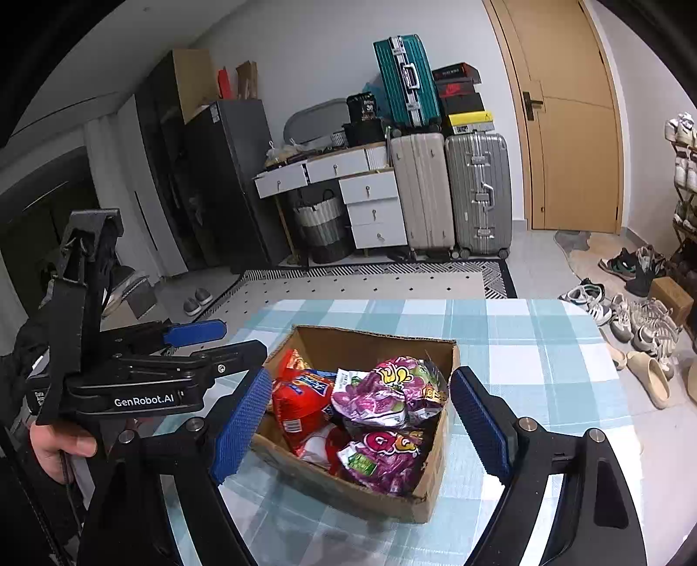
the surface at x=537, y=336 observed depth: 1 foot
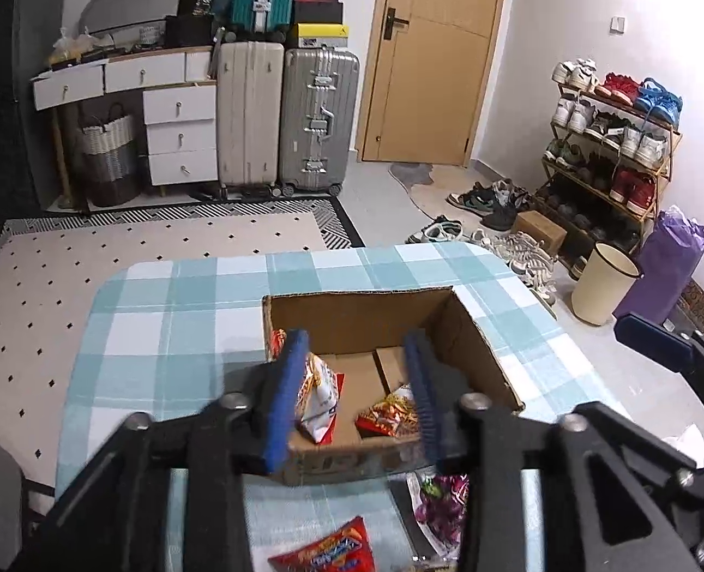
the surface at x=304, y=185 observed depth: 5 feet
